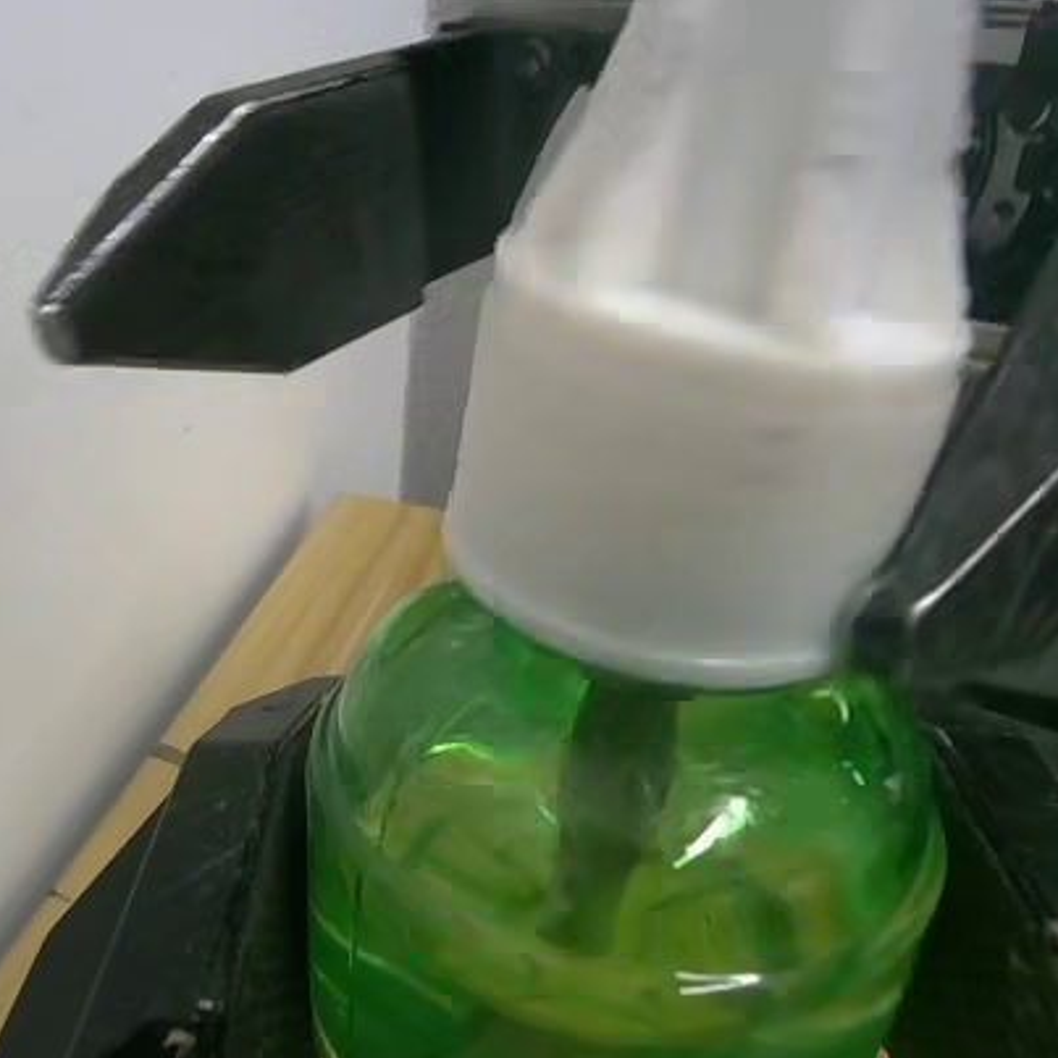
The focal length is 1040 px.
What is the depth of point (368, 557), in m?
0.571
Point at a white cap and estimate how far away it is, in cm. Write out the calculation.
Position in the image: (723, 342)
Endpoints: (496, 279), (962, 360)
Apparent size = √((962 - 496)² + (360 - 279)²) = 473 px
Real size ≈ 2.5 cm
Distance from the camera = focal length · real size / apparent size = 1040 · 2.5 / 473 = 5.5 cm
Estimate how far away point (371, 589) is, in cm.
54.9
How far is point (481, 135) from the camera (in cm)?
11.5
